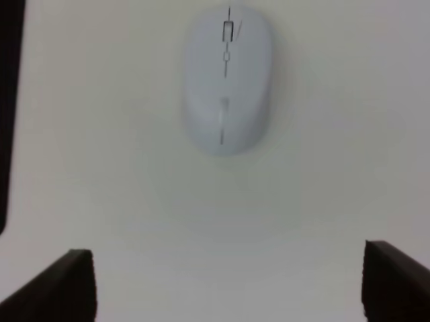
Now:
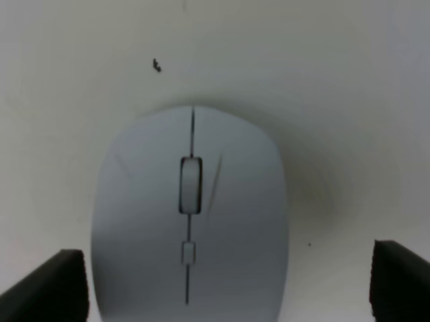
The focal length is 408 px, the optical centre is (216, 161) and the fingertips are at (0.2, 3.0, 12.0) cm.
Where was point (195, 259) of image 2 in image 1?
[229, 59]
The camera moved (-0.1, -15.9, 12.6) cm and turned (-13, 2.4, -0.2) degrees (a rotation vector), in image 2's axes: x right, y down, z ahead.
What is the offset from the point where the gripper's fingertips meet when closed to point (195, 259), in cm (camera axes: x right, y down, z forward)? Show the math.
Match in image 1: (229, 59)
Lens distortion: small
Without the rotation = (229, 59) rotated by (13, -2.4, 0.2) degrees = (213, -47)
Shift in y = -47 - 259 = -306 px
Pixels from centre = -47 - 161 = -208 px
Depth = (focal length · move down - pixels from centre · move ahead) / shift = (408 · (-15.9) - (-208) · 12.6) / (-306) = (-6487.2 - (-2620.8)) / (-306) = -3866.4 / (-306) = 12.6 cm
Right of the camera = (x - centre x) · depth / focal length = (195 - 216) · 12.6 / 408 = -0.6 cm
Down from the camera = (y - centre y) · depth / focal length = (259 - 161) · 12.6 / 408 = 3.0 cm
From the fingertips = (right, down, depth) - fingertips = (-0.6, 3.0, 12.6) - (0.2, 3.0, 12.0) = (-0.8, 0.0, 0.6) cm
Would the fingertips close on that exact spot? maybe
